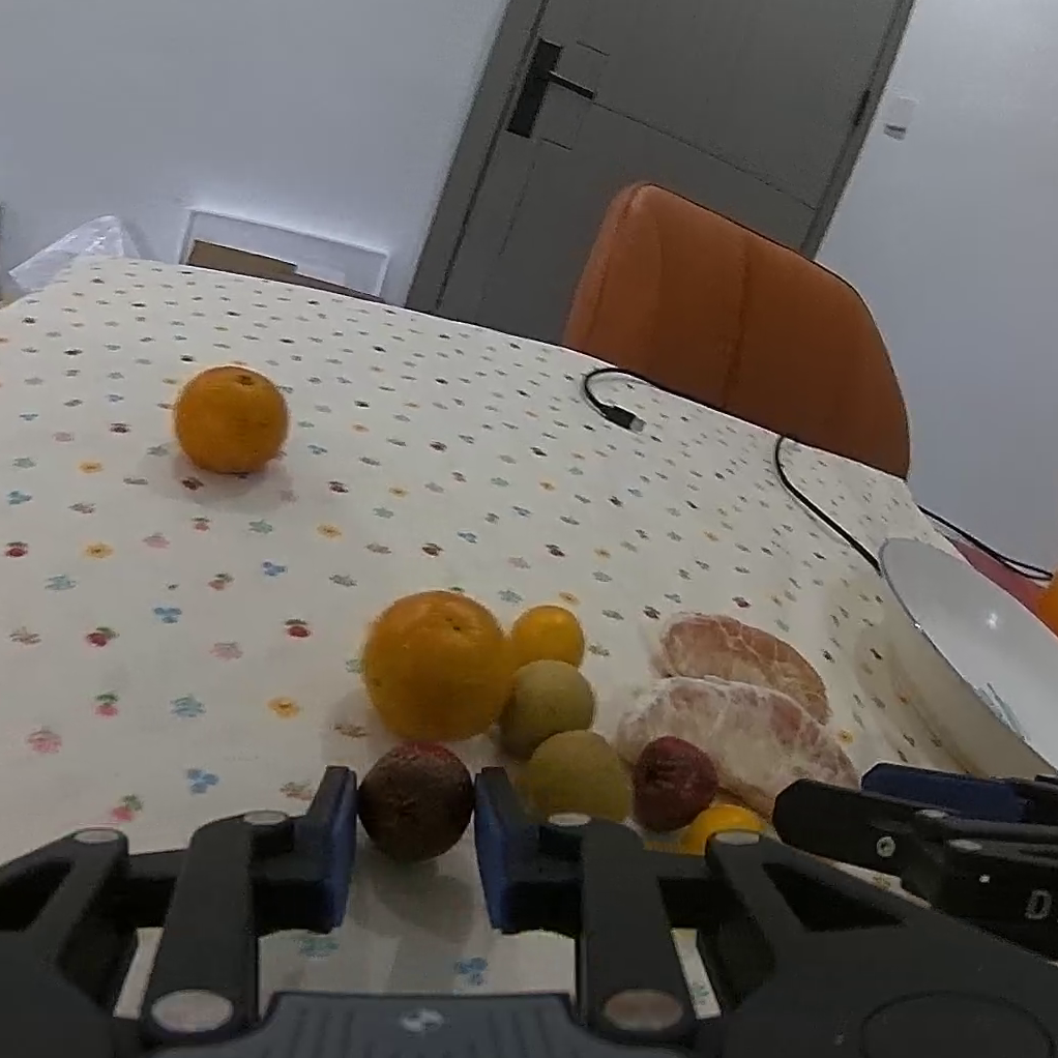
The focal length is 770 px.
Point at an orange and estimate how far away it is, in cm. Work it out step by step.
Location: (229, 409)
Opposite edges: (174, 419), (288, 419)
Apparent span = 288 - 174 = 114 px
Actual span ≈ 4.1 cm
Distance = focal length × actual span / apparent span = 770 × 4.1 / 114 = 27.7 cm
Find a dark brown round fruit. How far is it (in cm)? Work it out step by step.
Location: (418, 788)
Opposite edges: (371, 837), (464, 765)
Apparent span = √((464 - 371)² + (837 - 765)²) = 118 px
Actual span ≈ 2.3 cm
Distance = focal length × actual span / apparent span = 770 × 2.3 / 118 = 15.0 cm
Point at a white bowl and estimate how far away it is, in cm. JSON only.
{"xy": [994, 680], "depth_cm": 34.4}
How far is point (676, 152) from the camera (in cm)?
143.4
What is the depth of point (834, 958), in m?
0.062
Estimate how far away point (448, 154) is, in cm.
145.2
